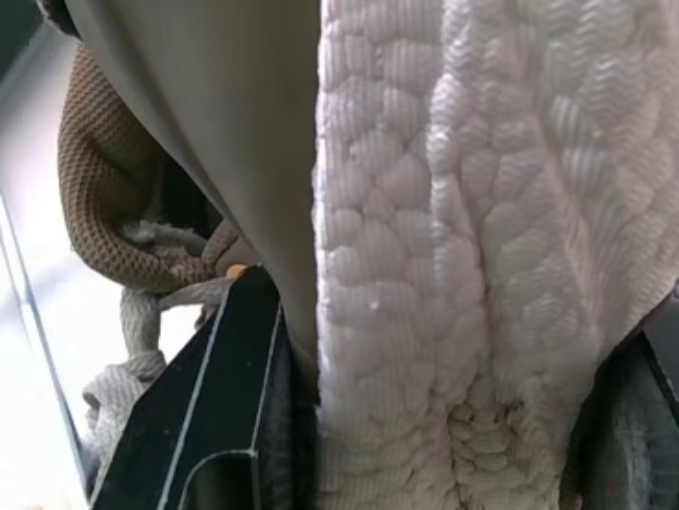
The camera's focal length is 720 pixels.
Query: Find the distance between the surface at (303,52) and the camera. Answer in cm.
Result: 6.4
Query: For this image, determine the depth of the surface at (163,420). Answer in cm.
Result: 6.5
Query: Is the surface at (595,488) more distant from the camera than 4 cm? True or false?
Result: True
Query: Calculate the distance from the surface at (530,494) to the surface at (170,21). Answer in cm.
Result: 6.2
